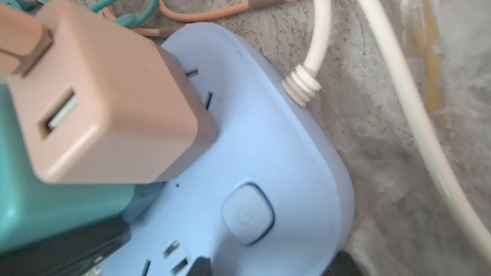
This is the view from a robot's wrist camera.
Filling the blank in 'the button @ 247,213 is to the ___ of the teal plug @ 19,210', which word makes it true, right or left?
right

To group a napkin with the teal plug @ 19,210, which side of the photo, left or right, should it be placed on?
left

